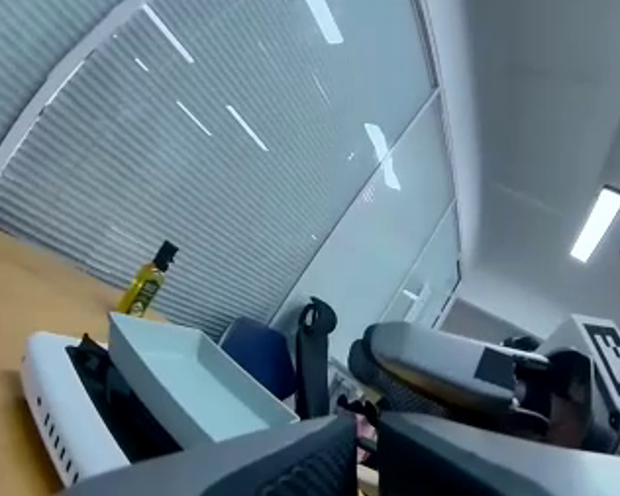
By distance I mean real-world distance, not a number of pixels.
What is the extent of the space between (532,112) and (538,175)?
69.2cm

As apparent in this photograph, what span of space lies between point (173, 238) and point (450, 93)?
1687 millimetres

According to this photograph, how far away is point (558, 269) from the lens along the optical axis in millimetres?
2949

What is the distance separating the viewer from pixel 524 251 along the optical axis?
3146mm

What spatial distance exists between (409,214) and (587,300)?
3.38 m

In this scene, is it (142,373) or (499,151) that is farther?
(499,151)

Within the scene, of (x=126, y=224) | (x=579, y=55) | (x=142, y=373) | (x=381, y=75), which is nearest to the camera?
(x=142, y=373)

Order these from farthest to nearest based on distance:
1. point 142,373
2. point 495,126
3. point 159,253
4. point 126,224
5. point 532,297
1. point 532,297
2. point 495,126
3. point 126,224
4. point 159,253
5. point 142,373

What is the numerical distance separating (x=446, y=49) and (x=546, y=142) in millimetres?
1572

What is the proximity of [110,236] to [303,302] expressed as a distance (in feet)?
2.95

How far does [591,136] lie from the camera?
1779 millimetres

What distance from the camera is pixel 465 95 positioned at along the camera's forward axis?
5.640ft

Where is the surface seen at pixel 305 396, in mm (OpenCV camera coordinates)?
(-38, 625, 1167)

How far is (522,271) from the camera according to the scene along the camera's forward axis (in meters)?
3.40

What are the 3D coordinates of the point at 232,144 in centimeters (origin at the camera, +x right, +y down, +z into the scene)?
(-24.3, -31.9, 90.7)

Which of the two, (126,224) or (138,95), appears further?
(126,224)

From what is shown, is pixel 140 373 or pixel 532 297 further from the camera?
pixel 532 297

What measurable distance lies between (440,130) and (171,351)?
187.6 centimetres

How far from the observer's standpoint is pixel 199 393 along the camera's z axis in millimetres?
346

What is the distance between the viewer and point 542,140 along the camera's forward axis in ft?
6.93

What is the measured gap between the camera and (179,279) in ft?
3.14

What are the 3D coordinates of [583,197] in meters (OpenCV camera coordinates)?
(2.684, -0.586, 2.168)

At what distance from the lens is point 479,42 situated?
1.59 meters
